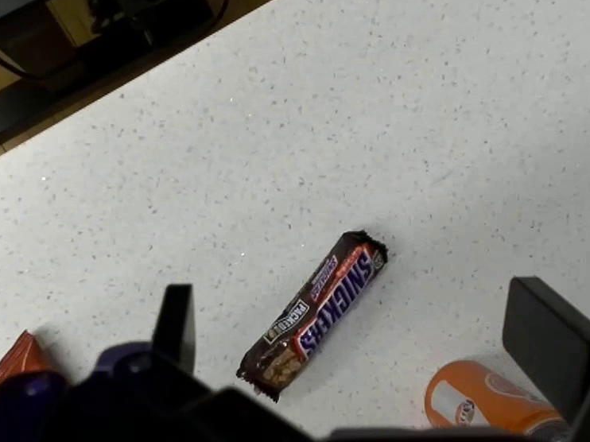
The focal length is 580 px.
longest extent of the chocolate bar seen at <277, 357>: 12.1 centimetres.
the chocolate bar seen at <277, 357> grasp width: 3.1 centimetres.
